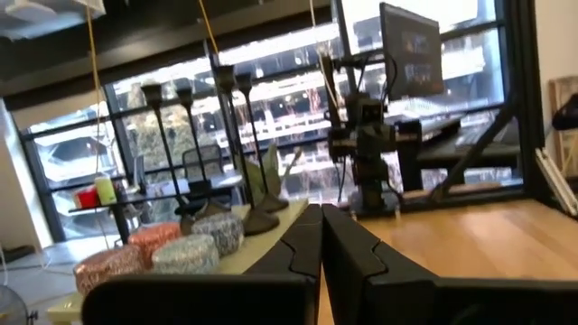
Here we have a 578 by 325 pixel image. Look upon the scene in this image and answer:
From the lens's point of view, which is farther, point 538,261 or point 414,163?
point 414,163

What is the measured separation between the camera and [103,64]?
11.153 ft

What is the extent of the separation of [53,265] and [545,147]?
4.52m

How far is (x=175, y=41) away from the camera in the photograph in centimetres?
325.1

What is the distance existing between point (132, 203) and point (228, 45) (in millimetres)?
2066

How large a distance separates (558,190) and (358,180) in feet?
1.32

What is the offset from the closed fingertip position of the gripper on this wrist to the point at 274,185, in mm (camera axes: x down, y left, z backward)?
(27, 51, -569)

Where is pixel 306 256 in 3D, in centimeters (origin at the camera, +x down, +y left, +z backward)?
(2.0, -0.3, -6.5)

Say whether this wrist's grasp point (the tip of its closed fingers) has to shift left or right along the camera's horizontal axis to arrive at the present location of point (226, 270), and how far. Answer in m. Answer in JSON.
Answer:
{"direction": "left", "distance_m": 0.078}

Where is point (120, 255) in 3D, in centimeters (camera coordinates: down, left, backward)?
(9.2, 17.4, -29.5)

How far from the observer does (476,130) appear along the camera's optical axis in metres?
1.23

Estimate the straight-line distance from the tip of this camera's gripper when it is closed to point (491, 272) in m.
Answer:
0.46

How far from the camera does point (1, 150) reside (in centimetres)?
361.5

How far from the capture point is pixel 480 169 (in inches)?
35.31

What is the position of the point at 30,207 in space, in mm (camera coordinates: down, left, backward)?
(541, 3397, -3757)

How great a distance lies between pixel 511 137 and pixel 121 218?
2.98 m

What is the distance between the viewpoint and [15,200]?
371.2 centimetres

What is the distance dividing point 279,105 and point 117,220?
203.9 cm

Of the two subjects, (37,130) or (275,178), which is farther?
(37,130)

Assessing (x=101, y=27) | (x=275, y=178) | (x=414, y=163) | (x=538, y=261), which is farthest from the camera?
(x=101, y=27)

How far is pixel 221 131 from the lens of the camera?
11.542 feet

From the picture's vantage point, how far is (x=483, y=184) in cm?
76.4

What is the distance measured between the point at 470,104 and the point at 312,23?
188.2cm

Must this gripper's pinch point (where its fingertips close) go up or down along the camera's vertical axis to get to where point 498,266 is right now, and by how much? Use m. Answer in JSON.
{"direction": "down", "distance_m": 0.136}

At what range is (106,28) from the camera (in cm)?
331.1

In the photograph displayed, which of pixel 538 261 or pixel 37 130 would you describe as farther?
pixel 37 130

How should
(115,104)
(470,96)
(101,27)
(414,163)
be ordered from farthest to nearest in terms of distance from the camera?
1. (115,104)
2. (101,27)
3. (470,96)
4. (414,163)
